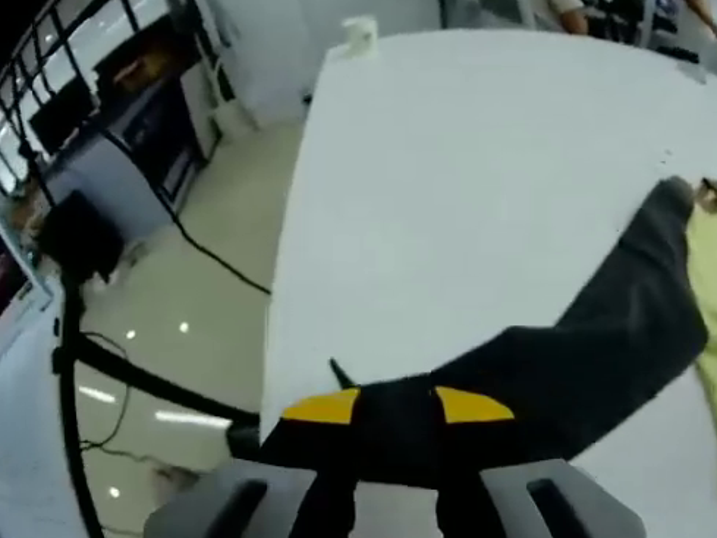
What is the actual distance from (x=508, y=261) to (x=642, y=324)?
0.129m

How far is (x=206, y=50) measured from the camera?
1506 mm

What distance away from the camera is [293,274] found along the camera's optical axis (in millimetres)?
271

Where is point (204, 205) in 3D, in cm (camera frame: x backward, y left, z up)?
(-174.0, 95.8, 37.5)

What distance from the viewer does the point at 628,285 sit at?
0.598 ft

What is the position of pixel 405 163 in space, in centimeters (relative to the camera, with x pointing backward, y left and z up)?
(-32.1, -4.9, 11.4)

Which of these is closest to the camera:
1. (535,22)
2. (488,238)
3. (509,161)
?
(488,238)

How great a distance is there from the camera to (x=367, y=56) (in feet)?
1.816

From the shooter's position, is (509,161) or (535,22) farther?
(535,22)

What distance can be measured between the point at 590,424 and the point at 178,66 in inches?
90.37

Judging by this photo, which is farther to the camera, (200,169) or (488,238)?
(200,169)

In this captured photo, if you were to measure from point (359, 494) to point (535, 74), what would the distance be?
24.69 inches

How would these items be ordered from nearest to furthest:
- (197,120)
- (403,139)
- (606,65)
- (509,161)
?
(509,161) < (403,139) < (606,65) < (197,120)

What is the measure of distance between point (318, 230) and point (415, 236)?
0.092m

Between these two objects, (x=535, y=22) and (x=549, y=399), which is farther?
(x=535, y=22)

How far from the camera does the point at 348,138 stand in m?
0.372

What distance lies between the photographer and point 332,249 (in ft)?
0.909

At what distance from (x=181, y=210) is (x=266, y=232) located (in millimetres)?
783

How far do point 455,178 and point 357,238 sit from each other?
117 mm

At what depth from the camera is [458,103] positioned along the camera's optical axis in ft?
1.231

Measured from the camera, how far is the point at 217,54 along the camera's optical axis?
1557 millimetres

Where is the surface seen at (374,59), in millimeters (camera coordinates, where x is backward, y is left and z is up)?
(-533, -22, 425)

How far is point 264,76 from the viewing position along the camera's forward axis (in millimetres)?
1892
